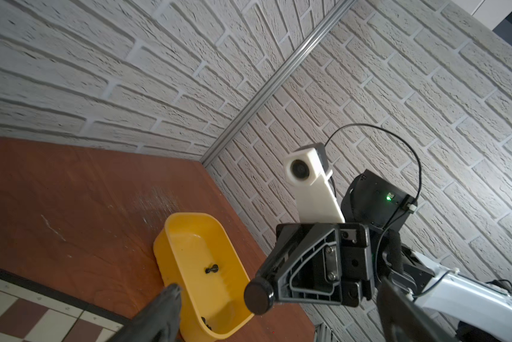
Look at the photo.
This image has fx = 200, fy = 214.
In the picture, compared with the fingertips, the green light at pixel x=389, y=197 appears higher.
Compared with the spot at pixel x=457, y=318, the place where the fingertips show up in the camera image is higher.
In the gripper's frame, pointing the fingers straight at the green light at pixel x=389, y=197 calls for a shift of 13.2 centimeters right and 4.1 centimeters down.
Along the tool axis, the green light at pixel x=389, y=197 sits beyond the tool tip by 14.1 centimeters.
